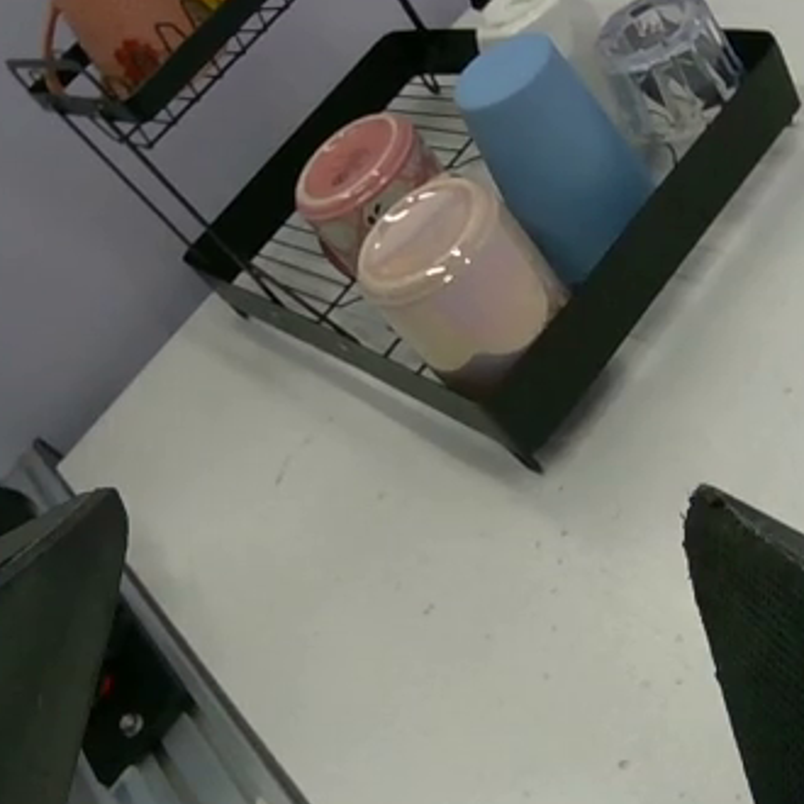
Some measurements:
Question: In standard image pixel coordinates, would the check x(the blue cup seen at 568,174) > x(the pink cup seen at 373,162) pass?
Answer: Yes

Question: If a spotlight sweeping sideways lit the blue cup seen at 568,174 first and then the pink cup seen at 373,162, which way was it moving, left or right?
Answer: Left

